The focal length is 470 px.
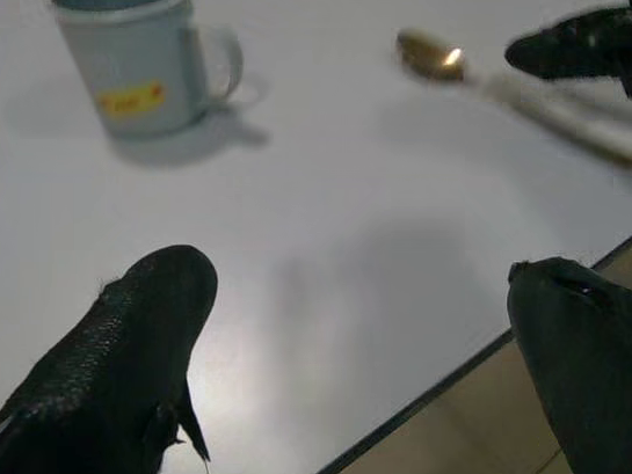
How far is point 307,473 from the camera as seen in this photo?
17.0 centimetres

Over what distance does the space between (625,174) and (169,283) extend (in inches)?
10.88

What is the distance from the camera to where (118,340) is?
0.217 feet

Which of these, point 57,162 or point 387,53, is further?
point 387,53

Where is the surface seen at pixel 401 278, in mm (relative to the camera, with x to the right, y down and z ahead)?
(41, 20, 225)

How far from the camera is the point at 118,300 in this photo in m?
0.073

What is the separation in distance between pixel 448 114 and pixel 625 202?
118 millimetres

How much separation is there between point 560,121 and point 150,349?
30.8 centimetres

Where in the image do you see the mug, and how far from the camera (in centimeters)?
(137, 52), 25.3 centimeters

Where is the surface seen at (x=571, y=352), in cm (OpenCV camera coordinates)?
(4.2, 1.9, 7.8)

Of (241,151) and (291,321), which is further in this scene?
(241,151)

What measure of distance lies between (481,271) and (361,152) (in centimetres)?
10.6

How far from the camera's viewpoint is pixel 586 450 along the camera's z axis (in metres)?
0.073

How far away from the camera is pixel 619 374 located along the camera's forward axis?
0.066 m

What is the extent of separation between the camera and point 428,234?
0.243m

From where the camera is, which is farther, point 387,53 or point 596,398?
point 387,53

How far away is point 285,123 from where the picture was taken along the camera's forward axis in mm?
309

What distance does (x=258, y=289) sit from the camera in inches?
8.76
